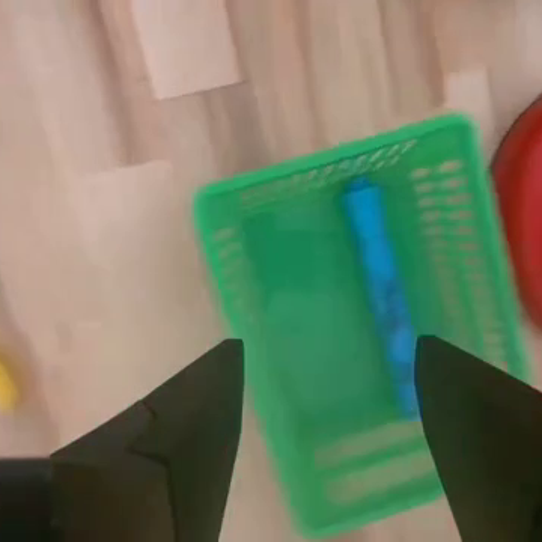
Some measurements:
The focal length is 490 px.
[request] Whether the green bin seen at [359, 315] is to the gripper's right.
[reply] Yes
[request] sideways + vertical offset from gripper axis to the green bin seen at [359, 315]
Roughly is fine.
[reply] 3 cm right, then 5 cm down
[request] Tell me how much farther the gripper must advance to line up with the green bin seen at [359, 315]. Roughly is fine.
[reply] 13 cm
